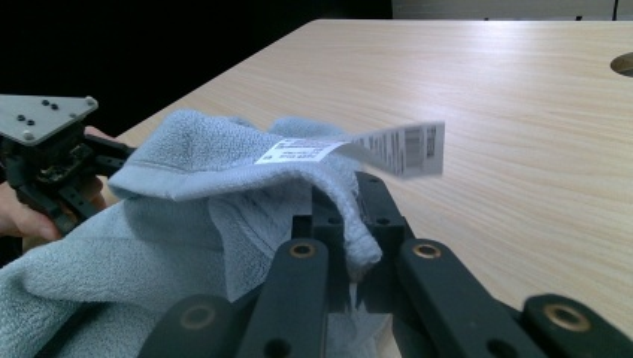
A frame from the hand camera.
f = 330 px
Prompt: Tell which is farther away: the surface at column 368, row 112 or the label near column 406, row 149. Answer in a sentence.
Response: The farther one is the surface at column 368, row 112.

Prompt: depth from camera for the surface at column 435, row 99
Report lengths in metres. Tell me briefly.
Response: Depth: 0.332 m.

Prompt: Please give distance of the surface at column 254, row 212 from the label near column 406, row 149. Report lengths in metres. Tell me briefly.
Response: Just about 0.093 m.

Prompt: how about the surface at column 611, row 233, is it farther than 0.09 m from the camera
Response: yes

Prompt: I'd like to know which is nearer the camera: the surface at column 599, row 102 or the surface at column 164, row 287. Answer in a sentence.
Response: It looks like the surface at column 164, row 287 is nearer.

